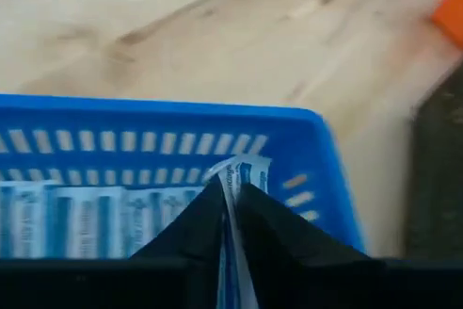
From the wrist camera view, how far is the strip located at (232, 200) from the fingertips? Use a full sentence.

The gap from the gripper tips to the strip located at (232, 200) is around 6 mm.

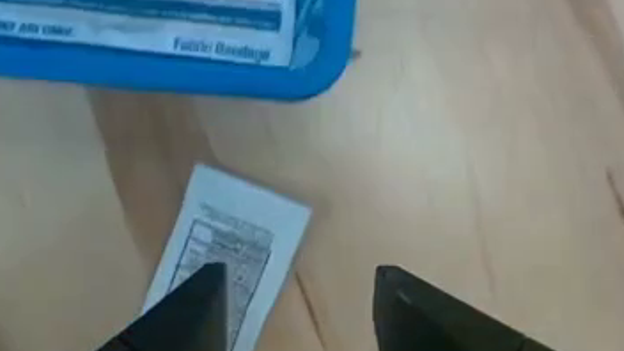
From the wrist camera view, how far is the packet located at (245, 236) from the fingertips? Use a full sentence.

The gap from the gripper tips to the packet located at (245, 236) is around 43 mm.

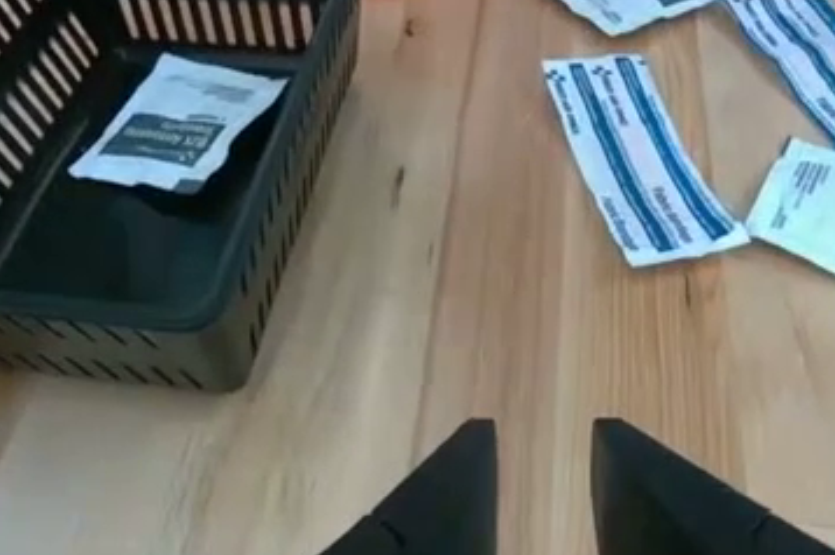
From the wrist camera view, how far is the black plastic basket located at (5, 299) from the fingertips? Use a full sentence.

The gap from the gripper tips to the black plastic basket located at (5, 299) is around 104 mm.

